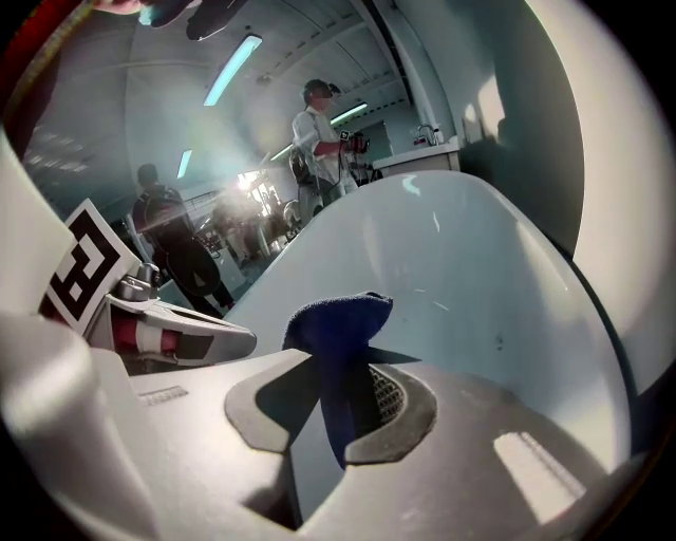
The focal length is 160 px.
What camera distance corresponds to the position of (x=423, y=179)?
2.057ft

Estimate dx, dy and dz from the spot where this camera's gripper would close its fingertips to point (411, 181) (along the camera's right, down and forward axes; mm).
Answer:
(355, -463, 557)

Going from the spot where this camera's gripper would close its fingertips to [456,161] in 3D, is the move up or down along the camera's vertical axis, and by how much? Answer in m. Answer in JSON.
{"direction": "up", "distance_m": 0.635}

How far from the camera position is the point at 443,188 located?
56.2cm

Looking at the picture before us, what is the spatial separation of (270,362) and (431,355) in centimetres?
58.9

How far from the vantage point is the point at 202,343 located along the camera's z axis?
9.4 centimetres

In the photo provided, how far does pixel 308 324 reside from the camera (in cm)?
9.5

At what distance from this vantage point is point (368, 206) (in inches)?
29.86

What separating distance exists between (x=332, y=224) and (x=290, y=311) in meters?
0.42

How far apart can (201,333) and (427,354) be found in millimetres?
621

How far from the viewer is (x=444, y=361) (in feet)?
1.39

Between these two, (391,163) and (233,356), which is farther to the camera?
(391,163)

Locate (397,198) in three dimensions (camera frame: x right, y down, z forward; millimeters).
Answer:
(285, -332, 700)

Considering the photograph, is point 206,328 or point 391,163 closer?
point 206,328

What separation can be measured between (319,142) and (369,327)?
124.8 cm

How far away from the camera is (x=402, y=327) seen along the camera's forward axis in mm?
623

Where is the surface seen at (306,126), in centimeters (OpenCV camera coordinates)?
(-22.4, -101.9, 91.5)

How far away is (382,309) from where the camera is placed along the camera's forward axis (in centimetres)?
9.8

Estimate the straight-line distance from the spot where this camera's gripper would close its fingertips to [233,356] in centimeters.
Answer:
9.0

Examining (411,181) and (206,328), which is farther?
(411,181)

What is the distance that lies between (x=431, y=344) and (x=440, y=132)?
1127mm

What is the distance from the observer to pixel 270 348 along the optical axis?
37.9cm

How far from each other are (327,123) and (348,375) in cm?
138.7

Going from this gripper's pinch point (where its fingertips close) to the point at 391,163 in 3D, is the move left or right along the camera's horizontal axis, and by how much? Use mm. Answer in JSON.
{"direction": "right", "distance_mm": 317}

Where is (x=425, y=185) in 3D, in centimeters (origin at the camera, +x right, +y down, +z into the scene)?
(39.3, -37.1, 62.1)
